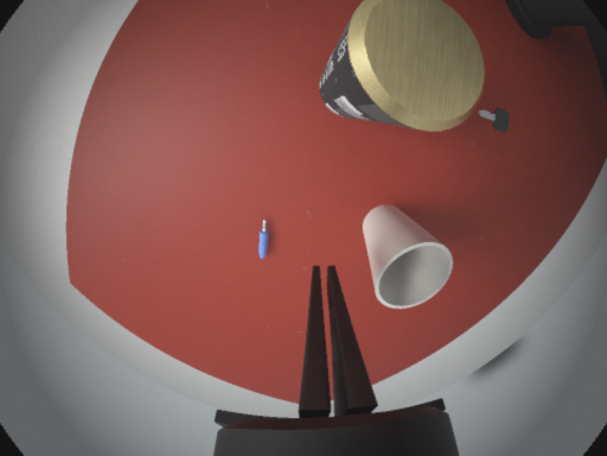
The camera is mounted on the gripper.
Where along the depth axis is the can at (x=404, y=65), counting from the camera in cm? 4.9 cm, roughly.
What's the range from the camera to the key at (x=497, y=119) in cm? Maybe 15.9 cm.
Depth of the plug at (x=263, y=240) from the viewer in cm? The plug at (x=263, y=240) sits about 22.6 cm away.
